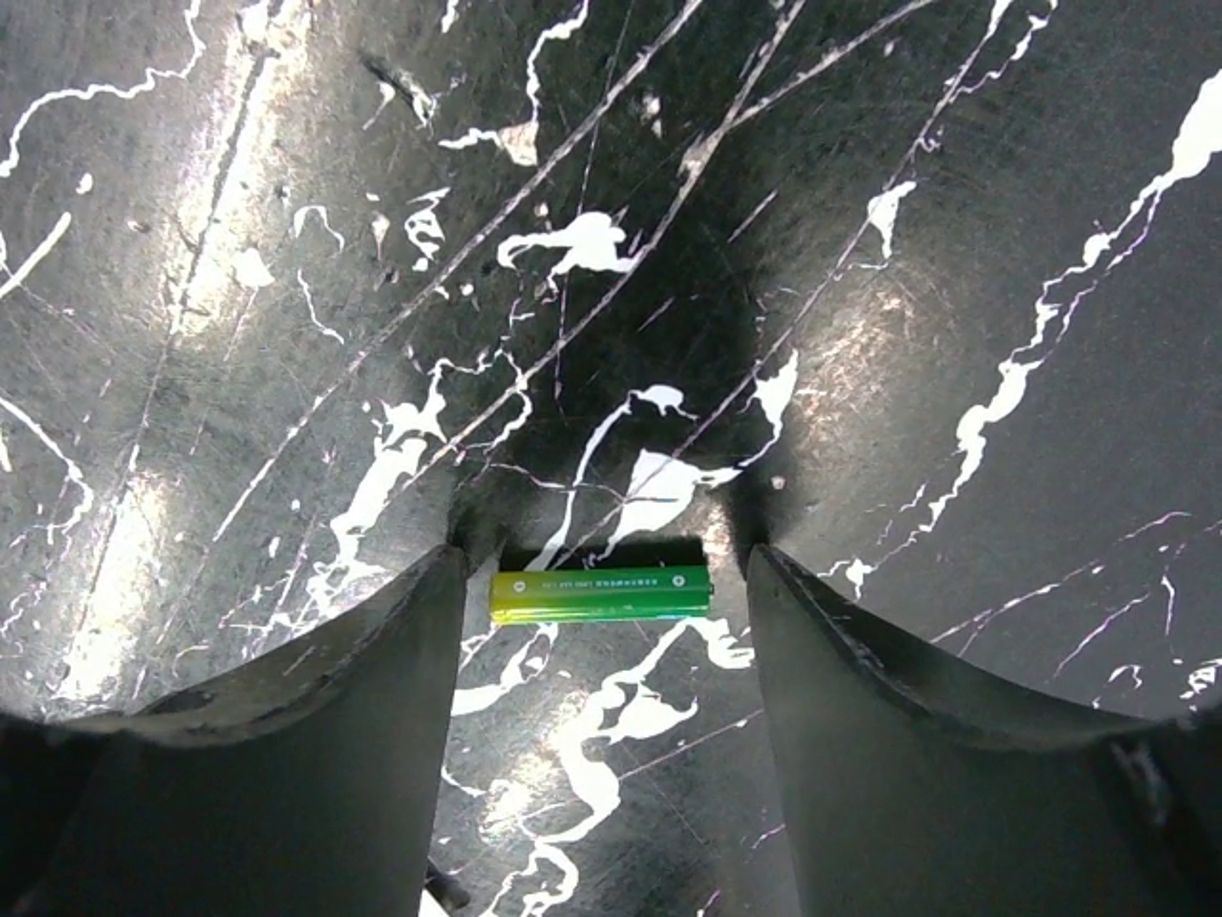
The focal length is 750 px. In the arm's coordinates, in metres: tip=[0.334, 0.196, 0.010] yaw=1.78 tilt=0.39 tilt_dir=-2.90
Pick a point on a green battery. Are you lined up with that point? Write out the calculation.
Green battery: pixel (642, 593)
Where the gripper would land: (609, 564)
Offset right in the image ≈ 0.006 m
Offset up in the image ≈ -0.003 m
Image right, in the arm's axes = (cos(yaw), sin(yaw)) = (cos(1.78), sin(1.78)) = (-0.208, 0.978)
Image up, in the arm's axes = (-sin(yaw), cos(yaw)) = (-0.978, -0.208)
Move = offset right × image right + offset up × image up = 0.006 × (-0.208, 0.978) + (-0.003) × (-0.978, -0.208) = (0.002, 0.006) m
New position = tip + move = (0.334, 0.196) + (0.002, 0.006) = (0.336, 0.202) m
Distance to move = √(0.002² + 0.006²) = 0.006 m
Lined up (within 0.02 m)? 0.006 < 0.02, so yes
